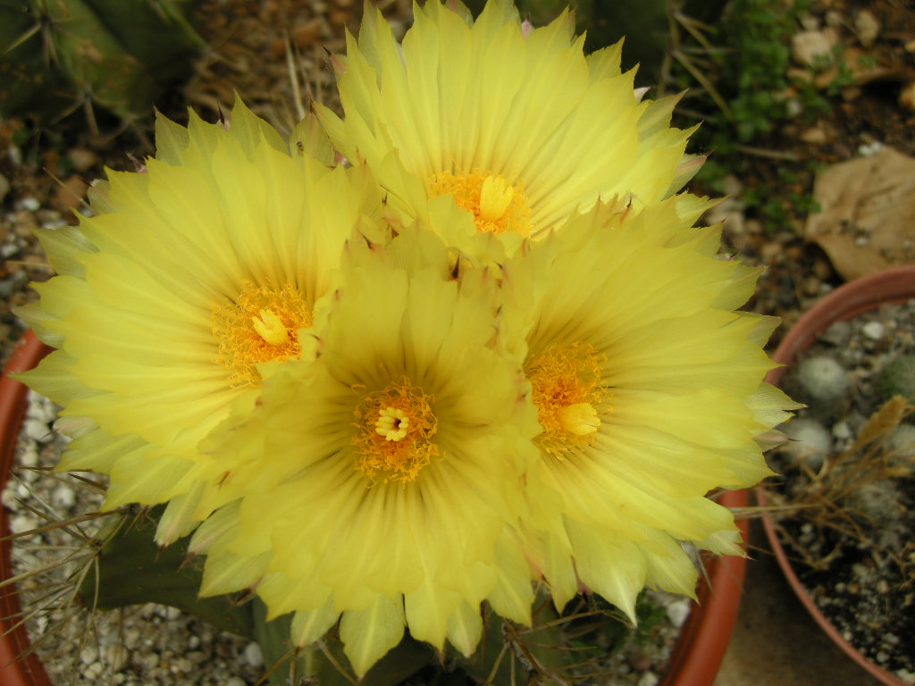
The 3D distance between the point at (520,455) and the flower center located at (566,396) comes to four centimetres.
The estimated depth of the flower center located at (566,396) from the camera is twenty-three centimetres.
From the viewpoint of this photo, the point at (438,458) is twenty-three centimetres away.
Of the pair the point at (895,487) and the point at (253,531), the one farther out is the point at (895,487).
The estimated depth of the point at (520,455) from the camera is nineteen centimetres.
Measured point to point, the point at (895,487) and the point at (253,531) are twenty-one centimetres apart.
